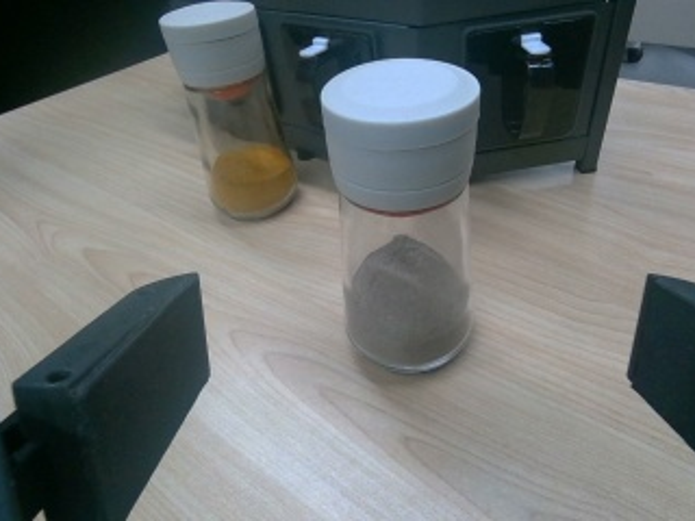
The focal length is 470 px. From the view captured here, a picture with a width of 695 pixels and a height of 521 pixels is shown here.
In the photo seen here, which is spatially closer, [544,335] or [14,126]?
[544,335]

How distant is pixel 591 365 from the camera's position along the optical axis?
23.4 centimetres

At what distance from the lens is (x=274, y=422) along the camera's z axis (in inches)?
9.17

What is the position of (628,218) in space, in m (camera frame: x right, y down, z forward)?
(0.197, -0.030, 0.319)

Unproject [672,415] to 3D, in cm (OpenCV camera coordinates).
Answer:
(6.1, 2.9, 8.5)

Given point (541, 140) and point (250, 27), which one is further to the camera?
point (541, 140)

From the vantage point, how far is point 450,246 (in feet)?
0.652

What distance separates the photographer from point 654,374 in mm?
89

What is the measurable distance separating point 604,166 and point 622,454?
0.252m

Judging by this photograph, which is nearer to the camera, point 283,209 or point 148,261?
point 148,261

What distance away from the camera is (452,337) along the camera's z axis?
0.231m

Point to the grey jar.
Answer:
(405, 215)

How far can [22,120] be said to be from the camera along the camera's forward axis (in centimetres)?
58.4

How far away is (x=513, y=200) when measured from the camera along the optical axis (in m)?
0.349

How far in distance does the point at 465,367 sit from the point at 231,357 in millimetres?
129

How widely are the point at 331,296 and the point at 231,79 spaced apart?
0.149m

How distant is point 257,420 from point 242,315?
75 millimetres

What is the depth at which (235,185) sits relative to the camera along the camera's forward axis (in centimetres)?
34.6
